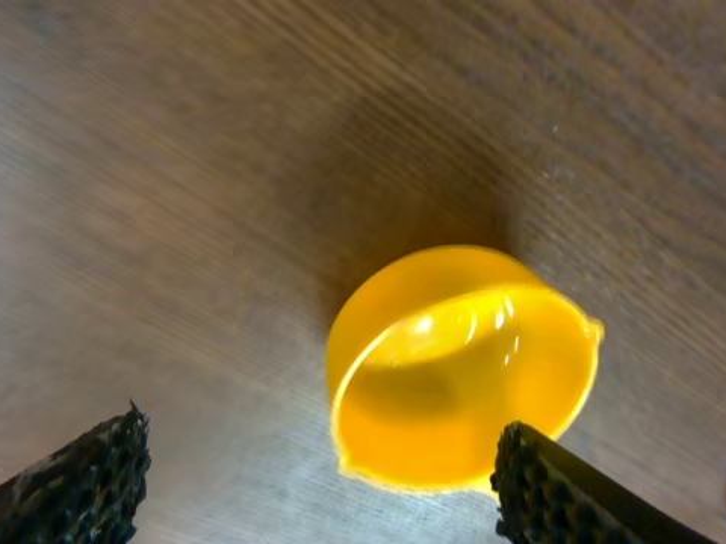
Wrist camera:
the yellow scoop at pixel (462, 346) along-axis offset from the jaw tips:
47 millimeters
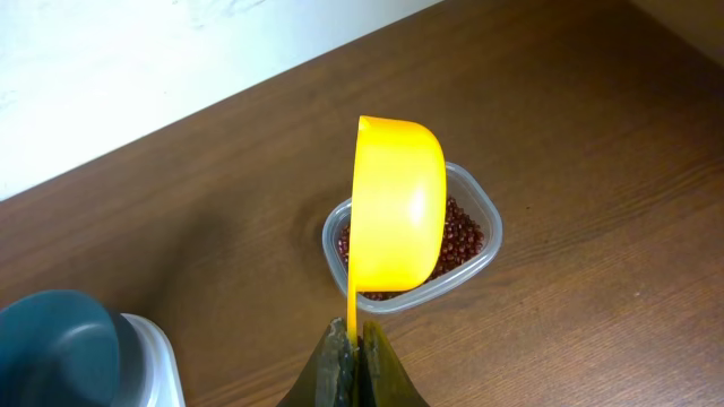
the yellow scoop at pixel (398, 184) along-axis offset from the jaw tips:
21 millimeters
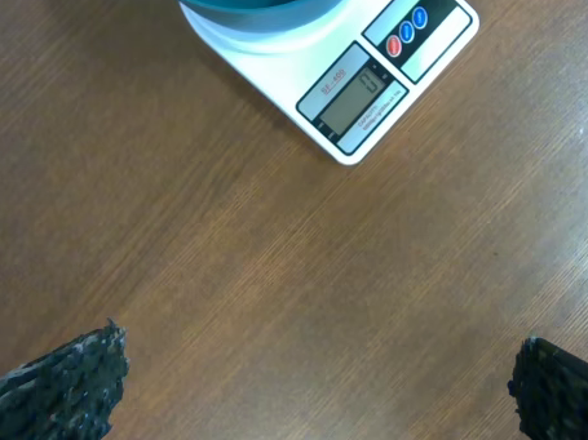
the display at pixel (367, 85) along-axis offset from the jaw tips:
248 millimeters
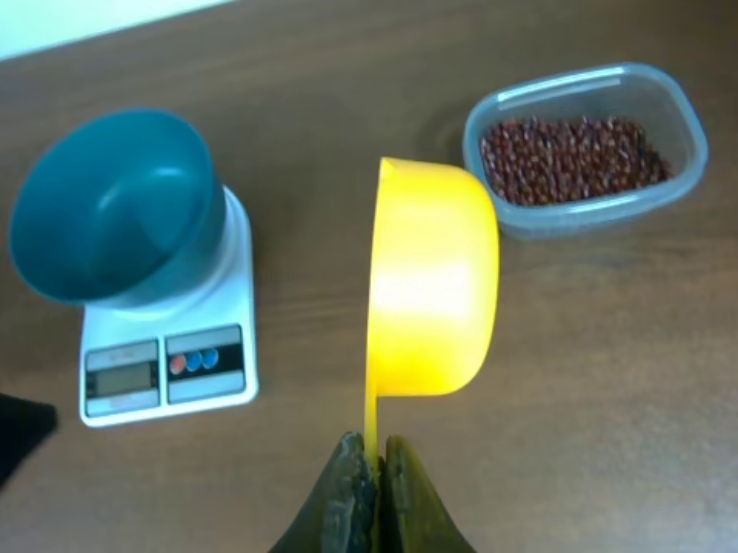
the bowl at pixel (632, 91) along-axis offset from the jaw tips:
336 millimeters
